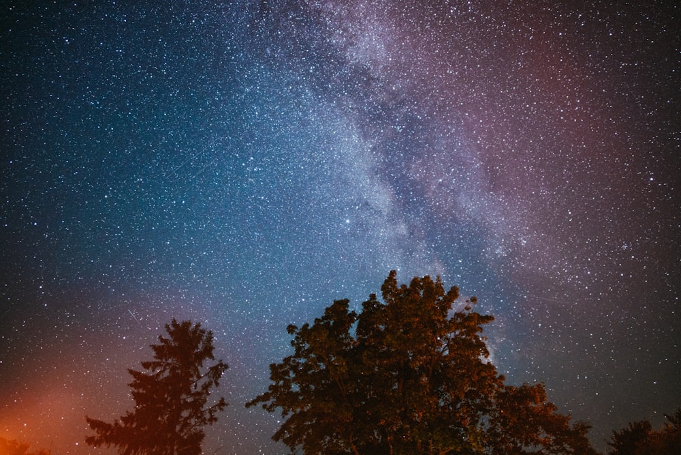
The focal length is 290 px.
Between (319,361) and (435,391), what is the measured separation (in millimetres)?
6572

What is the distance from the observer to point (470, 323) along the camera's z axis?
14773 millimetres

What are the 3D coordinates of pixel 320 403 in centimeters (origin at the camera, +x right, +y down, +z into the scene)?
(-99, 867, 1434)

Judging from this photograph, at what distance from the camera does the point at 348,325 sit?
17.3 m

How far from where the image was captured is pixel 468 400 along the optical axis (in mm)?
16469

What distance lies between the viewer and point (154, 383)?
836 inches

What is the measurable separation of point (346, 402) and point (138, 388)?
641 inches

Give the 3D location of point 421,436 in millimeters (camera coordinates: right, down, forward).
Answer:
(3737, 9568, 13344)

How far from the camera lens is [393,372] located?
16234 mm

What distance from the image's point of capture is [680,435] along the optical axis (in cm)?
2189

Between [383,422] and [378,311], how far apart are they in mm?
5243

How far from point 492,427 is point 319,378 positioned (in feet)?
37.8

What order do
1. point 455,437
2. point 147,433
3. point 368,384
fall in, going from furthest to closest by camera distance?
point 147,433, point 368,384, point 455,437

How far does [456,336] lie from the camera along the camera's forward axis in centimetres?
1511

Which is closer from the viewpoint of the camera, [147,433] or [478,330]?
[478,330]

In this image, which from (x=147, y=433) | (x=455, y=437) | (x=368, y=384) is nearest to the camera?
(x=455, y=437)

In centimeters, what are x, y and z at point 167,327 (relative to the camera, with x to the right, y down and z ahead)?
(-1405, 806, 2356)

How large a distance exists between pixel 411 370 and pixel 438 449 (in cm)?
364

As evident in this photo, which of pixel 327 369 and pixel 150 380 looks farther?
pixel 150 380

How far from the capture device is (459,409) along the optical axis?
1516 cm

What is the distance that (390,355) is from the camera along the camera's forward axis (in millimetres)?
15680

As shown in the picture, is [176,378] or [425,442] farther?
[176,378]

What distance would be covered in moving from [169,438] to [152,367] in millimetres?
5114
